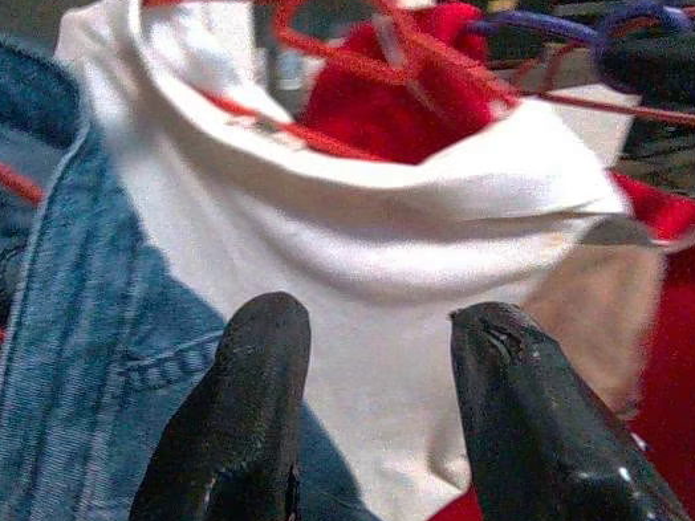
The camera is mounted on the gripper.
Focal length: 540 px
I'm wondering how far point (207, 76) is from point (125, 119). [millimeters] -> 49
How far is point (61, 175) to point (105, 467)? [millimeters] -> 83
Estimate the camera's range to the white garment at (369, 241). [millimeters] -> 267
